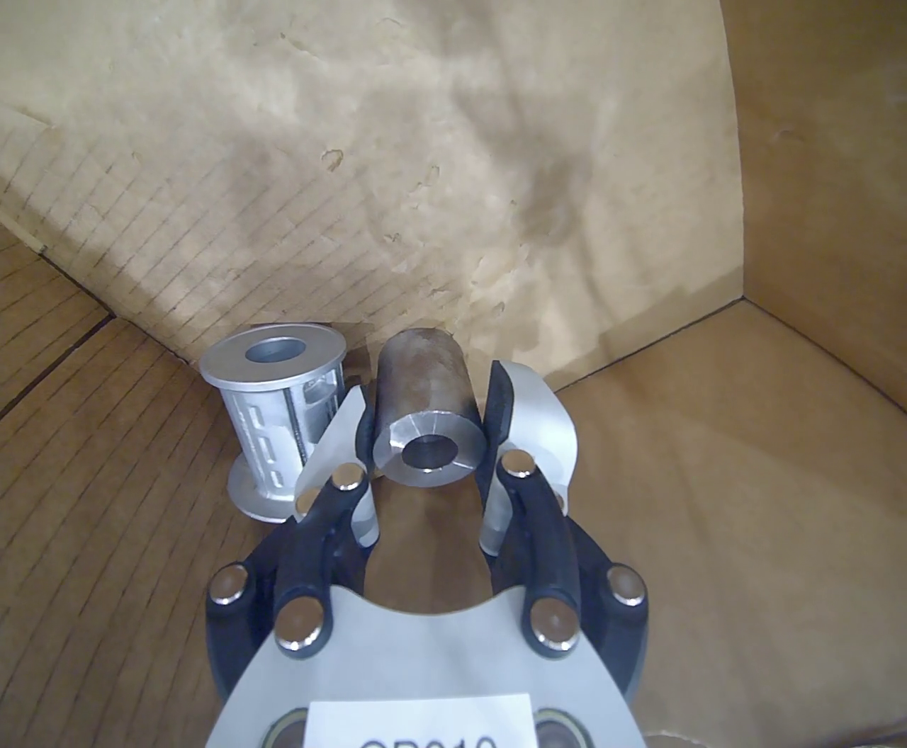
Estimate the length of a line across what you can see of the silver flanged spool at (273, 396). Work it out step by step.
Physical size: about 7.2 cm
Opposite edges: (273, 323), (273, 522)
Apparent size = 522 - 323 = 199 px
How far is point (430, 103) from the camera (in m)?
0.096
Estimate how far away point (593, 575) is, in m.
0.069
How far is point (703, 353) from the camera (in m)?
0.141
